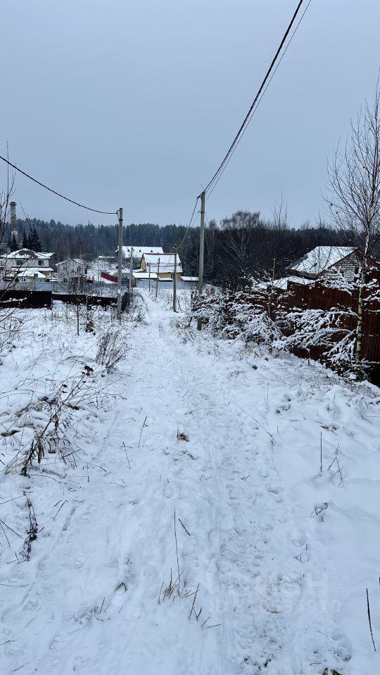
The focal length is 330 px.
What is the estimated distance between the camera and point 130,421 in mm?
5207

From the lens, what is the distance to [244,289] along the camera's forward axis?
39.9 feet

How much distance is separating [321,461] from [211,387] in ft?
11.0

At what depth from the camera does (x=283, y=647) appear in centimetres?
203

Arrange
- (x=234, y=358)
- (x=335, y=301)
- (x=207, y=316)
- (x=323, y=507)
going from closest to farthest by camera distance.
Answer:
(x=323, y=507), (x=335, y=301), (x=234, y=358), (x=207, y=316)

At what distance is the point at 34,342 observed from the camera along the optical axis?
1020cm

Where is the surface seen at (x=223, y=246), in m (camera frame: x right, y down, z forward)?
(4.73, -12.89, 46.38)

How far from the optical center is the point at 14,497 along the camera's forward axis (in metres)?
3.05

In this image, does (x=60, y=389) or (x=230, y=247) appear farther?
(x=230, y=247)

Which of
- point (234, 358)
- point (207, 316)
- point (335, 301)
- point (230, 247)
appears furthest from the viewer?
point (230, 247)

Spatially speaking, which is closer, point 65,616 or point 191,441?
point 65,616

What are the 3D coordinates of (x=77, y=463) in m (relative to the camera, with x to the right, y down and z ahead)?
(-1.35, 1.50, 3.91)

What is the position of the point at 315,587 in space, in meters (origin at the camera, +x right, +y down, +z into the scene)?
(0.93, 1.85, 2.42)

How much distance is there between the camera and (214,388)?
7074 millimetres

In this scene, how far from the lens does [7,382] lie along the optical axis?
6.07 m

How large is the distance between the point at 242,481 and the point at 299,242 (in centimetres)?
4376

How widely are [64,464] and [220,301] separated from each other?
10456 millimetres

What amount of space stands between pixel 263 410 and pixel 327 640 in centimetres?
374

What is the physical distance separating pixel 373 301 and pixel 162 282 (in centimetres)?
6053

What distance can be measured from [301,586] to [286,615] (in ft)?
0.92

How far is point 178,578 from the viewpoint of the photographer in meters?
2.43

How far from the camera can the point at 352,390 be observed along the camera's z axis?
5.91 m

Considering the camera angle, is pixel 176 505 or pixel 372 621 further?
pixel 176 505
